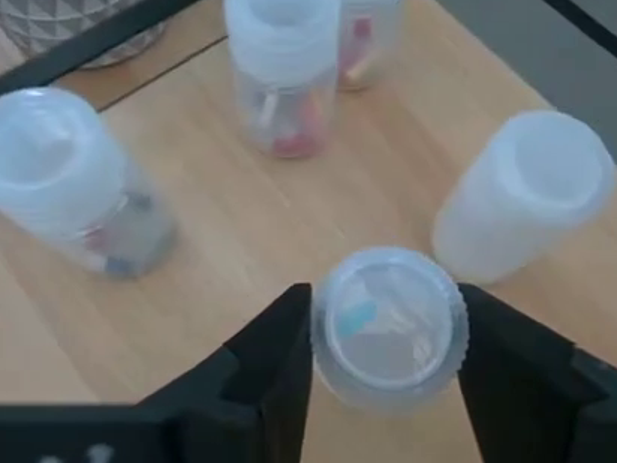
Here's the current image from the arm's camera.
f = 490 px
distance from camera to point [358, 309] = 10.2 cm
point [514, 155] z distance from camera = 11.7 cm
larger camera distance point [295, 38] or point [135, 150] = point [135, 150]
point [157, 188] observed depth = 17.8 cm
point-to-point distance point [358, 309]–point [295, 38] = 7.6 cm
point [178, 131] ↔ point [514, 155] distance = 12.2 cm
